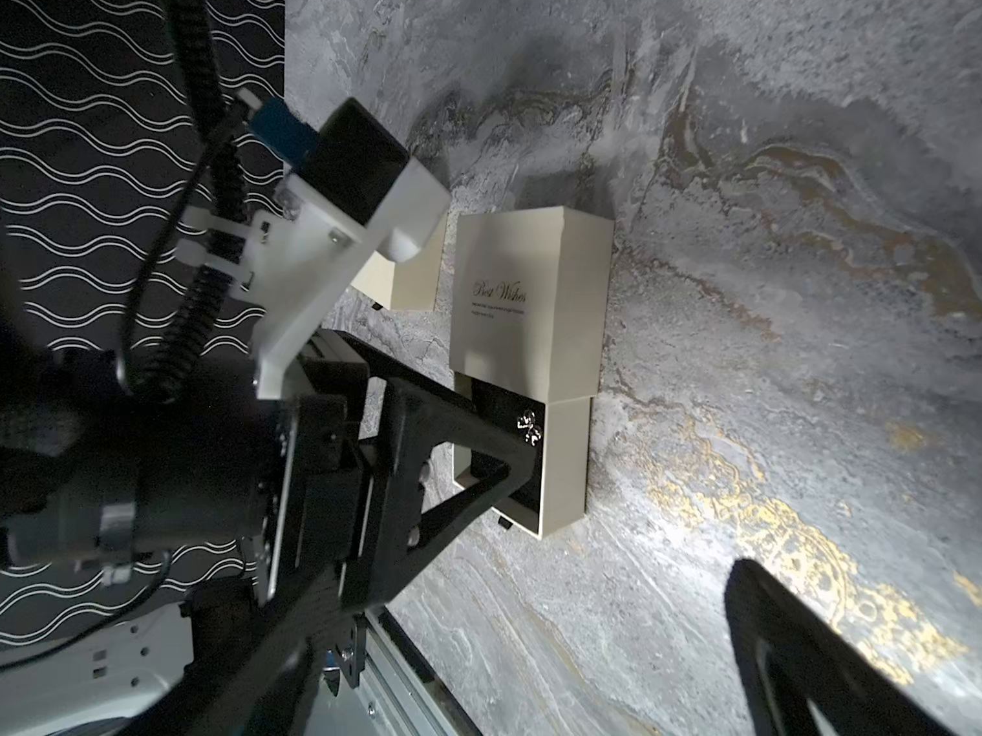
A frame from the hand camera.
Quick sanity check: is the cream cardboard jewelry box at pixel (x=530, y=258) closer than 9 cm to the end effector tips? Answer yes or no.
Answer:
no
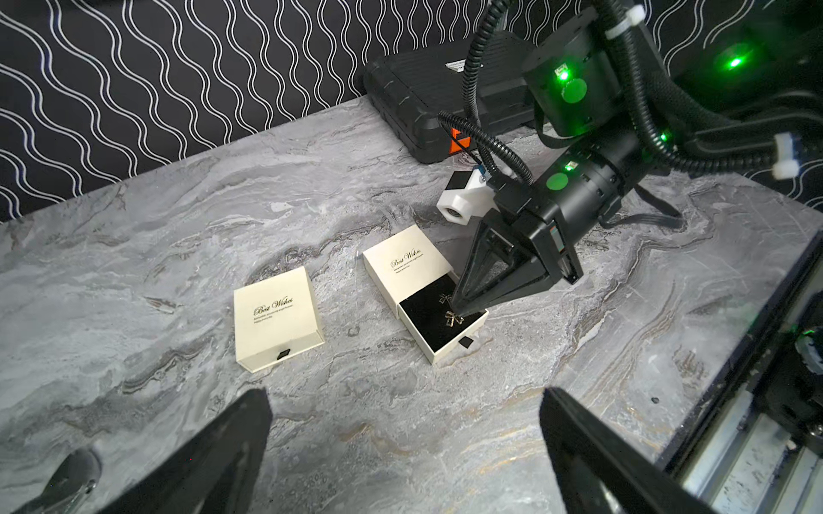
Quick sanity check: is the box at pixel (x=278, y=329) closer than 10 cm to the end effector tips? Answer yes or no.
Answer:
no
